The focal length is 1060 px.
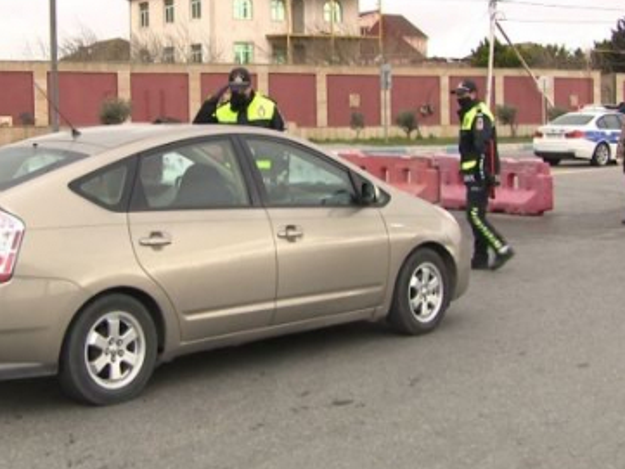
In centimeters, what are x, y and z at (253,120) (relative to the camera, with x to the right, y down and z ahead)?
(-51, -98, 914)

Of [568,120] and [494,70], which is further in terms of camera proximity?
[494,70]

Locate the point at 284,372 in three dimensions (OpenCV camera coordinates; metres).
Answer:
(-0.17, 0.84, 6.44)

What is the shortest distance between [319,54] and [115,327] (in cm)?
6803

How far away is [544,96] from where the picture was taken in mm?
50618

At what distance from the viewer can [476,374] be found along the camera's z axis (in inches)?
250

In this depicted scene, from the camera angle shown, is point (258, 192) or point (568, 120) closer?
point (258, 192)

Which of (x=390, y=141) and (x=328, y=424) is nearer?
(x=328, y=424)

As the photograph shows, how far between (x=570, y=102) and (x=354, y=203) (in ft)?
174

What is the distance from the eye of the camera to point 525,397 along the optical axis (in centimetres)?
585

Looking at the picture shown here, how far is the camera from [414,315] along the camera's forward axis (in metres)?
7.36

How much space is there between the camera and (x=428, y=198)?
56.0 ft

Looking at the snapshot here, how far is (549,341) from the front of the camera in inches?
285

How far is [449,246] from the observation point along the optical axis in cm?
750

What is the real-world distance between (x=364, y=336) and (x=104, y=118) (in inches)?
1405

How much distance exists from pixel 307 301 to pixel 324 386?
659 mm

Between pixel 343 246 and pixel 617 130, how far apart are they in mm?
23291

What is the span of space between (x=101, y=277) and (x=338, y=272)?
176 centimetres

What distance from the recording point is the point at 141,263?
5.68 meters

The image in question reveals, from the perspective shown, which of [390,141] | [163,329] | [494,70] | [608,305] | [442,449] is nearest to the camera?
[442,449]

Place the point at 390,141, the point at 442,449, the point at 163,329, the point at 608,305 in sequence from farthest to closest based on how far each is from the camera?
the point at 390,141 → the point at 608,305 → the point at 163,329 → the point at 442,449

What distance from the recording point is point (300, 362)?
6.71 meters

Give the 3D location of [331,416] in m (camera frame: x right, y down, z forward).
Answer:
(0.10, 0.94, 5.53)
